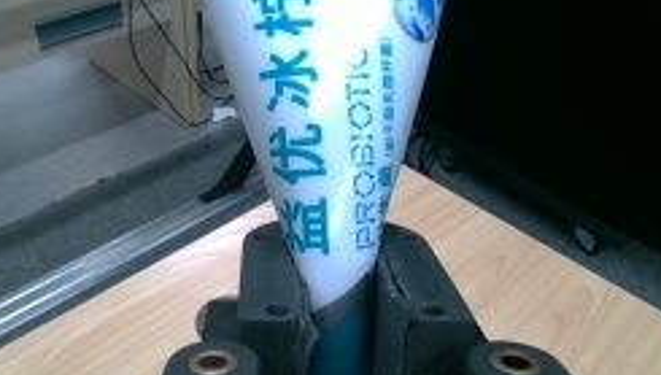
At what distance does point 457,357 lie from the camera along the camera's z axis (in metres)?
0.08

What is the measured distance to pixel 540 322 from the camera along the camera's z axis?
438 millimetres

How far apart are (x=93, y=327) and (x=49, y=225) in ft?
3.52

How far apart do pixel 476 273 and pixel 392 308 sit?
0.41 meters

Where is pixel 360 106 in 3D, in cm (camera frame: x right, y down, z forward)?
(0.4, -1.1, 8.4)

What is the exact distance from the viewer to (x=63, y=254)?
1.27 metres

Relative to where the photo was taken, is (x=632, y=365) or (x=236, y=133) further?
(x=236, y=133)

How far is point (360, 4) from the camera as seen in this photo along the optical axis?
0.262ft

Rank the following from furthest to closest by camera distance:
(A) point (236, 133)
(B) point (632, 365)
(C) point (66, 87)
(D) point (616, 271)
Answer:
(C) point (66, 87), (A) point (236, 133), (D) point (616, 271), (B) point (632, 365)

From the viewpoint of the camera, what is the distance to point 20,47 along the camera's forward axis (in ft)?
4.08

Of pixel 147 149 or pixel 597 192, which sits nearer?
pixel 597 192

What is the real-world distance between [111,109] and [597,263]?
4.570 feet

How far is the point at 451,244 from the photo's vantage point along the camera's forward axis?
49.8 centimetres

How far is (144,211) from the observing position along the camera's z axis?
1414 millimetres

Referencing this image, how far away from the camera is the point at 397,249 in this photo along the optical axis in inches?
3.76

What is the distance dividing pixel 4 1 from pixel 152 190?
1.776 ft

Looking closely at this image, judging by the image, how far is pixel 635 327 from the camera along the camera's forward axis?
442 mm

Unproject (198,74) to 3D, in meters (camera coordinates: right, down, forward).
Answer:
(-0.361, -0.306, 1.594)

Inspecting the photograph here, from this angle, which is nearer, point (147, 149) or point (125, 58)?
point (147, 149)

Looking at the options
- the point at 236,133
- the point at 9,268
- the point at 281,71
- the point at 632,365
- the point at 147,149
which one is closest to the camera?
the point at 281,71

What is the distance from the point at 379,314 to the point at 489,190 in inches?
65.17

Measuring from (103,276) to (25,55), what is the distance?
520 millimetres

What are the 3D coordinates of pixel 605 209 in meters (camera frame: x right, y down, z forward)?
(0.545, 0.046, 1.226)
